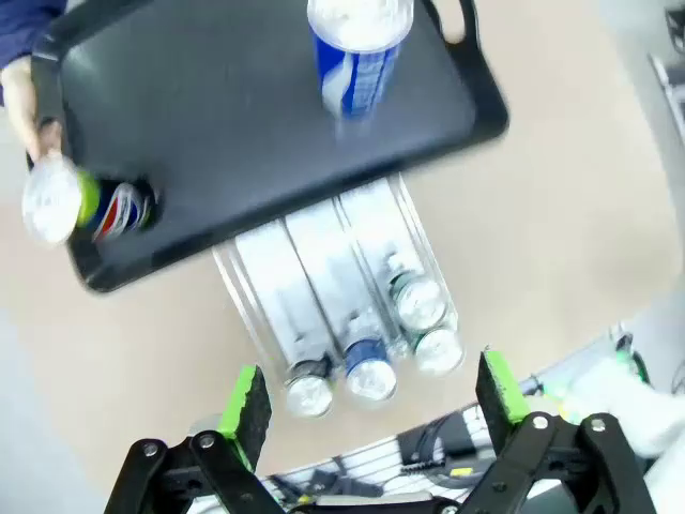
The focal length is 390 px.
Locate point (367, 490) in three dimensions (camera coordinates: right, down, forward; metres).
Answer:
(0.037, 0.437, 0.697)

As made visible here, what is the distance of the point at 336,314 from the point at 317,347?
5.3 cm

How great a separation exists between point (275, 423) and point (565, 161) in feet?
1.902

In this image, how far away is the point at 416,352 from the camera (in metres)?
0.377

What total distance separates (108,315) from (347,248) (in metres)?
0.378

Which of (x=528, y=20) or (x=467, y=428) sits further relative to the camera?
(x=467, y=428)

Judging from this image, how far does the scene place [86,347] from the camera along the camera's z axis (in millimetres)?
517

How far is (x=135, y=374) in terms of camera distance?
1.719ft

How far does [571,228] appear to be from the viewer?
19.92 inches

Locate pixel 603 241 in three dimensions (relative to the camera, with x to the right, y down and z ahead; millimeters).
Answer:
(394, -52, 509)

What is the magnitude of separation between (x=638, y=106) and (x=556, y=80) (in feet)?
0.590

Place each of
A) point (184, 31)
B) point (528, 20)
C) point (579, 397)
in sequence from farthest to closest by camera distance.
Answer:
point (579, 397), point (528, 20), point (184, 31)

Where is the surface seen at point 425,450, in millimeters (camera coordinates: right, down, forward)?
(147, 338, 683)

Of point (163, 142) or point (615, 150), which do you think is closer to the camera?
point (163, 142)

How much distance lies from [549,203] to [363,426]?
1.390 ft

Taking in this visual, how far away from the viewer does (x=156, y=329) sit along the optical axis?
1.690ft

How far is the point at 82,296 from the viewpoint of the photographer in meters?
0.506

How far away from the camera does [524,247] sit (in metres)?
0.508

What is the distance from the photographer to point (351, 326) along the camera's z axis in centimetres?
51.0

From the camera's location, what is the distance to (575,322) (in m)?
0.525

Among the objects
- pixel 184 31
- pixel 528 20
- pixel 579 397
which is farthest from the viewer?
pixel 579 397

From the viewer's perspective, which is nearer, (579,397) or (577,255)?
(577,255)

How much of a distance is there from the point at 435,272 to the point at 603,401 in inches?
16.89
